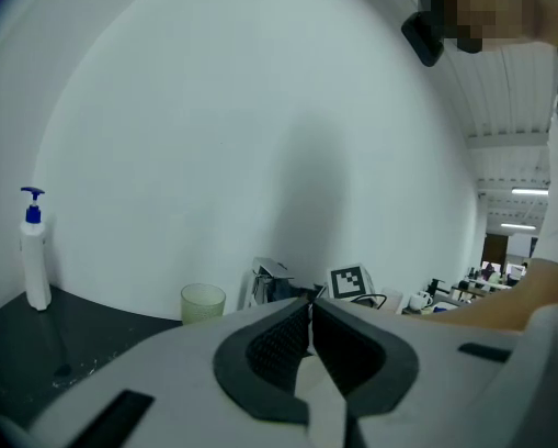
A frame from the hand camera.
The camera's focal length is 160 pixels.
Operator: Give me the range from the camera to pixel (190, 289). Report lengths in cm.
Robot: 30.0 cm
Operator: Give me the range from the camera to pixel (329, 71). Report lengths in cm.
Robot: 38.0 cm
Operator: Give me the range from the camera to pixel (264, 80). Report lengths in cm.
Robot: 32.5 cm
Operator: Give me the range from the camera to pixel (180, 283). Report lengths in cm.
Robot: 32.5 cm
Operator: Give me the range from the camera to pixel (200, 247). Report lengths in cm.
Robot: 33.3 cm
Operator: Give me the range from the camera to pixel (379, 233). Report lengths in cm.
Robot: 54.2 cm
